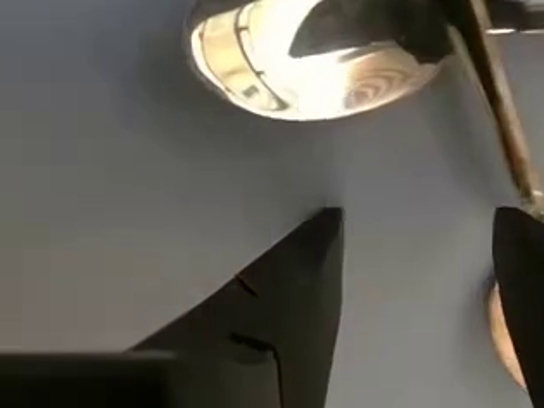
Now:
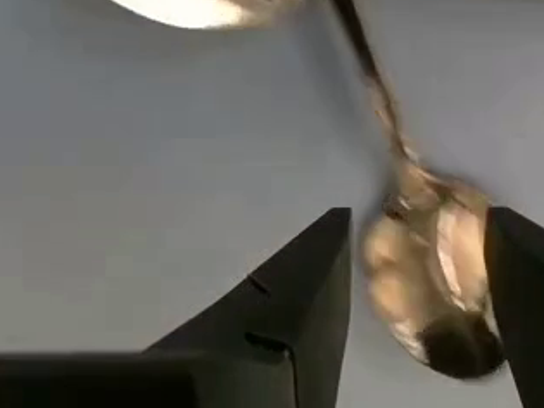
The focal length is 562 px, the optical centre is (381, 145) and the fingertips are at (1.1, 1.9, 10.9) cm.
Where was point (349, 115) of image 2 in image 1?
[482, 183]
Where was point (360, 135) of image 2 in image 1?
[490, 200]
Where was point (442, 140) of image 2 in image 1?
out of view
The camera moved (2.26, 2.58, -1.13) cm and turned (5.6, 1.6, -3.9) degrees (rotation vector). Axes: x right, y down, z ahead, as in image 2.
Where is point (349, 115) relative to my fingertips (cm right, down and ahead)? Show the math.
Same point in image 1: (482, 183)
Lens distortion: small
Without the rotation = (482, 183) rotated by (-5.6, -1.6, 3.9) degrees = (462, 245)
Parallax in y = 245 - 115 = 130 px
Pixels from centre = 245 - 145 = 100 px
Depth = (focal length * move down - pixels from centre * move ahead) / parallax = (562 * 2.58 - 100 * (-1.13)) / 130 = (1449.96 - (-113)) / 130 = 1562.96 / 130 = 12.0 cm
Right of the camera = (x - centre x) * depth / focal length = (349 - 381) * 12.0 / 562 = -0.7 cm
Down from the camera = (y - centre y) * depth / focal length = (115 - 145) * 12.0 / 562 = -0.6 cm
From the fingertips = (right, down, depth) - fingertips = (-0.7, -0.6, 12.0) - (1.1, 1.9, 10.9) = (-1.8, -2.5, 1.1) cm
Is that point where the fingertips would close? no
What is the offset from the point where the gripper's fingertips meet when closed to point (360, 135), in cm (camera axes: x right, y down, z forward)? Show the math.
Same point in image 1: (490, 200)
Lens distortion: small
Without the rotation = (490, 200) rotated by (-5.6, -1.6, 3.9) degrees = (469, 263)
Parallax in y = 263 - 135 = 128 px
Pixels from centre = 263 - 145 = 118 px
Depth = (focal length * move down - pixels from centre * move ahead) / parallax = (562 * 2.58 - 118 * (-1.13)) / 128 = (1449.96 - (-133.34)) / 128 = 1583.3 / 128 = 12.4 cm
Right of the camera = (x - centre x) * depth / focal length = (360 - 381) * 12.4 / 562 = -0.5 cm
Down from the camera = (y - centre y) * depth / focal length = (135 - 145) * 12.4 / 562 = -0.2 cm
From the fingertips = (right, down, depth) - fingertips = (-0.5, -0.2, 12.4) - (1.1, 1.9, 10.9) = (-1.6, -2.1, 1.5) cm
Is that point where the fingertips would close? no
